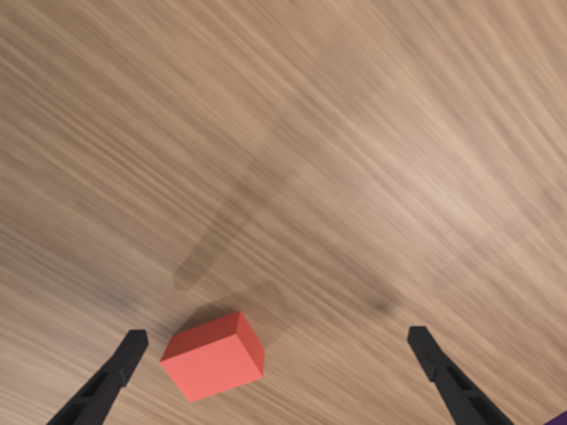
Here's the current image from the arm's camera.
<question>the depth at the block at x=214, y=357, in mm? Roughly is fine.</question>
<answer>119 mm.</answer>
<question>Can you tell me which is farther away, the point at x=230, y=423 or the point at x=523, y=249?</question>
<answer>The point at x=230, y=423.</answer>
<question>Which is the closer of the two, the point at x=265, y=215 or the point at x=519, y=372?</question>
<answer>The point at x=265, y=215.</answer>
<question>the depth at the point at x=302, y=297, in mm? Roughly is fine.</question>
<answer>127 mm.</answer>
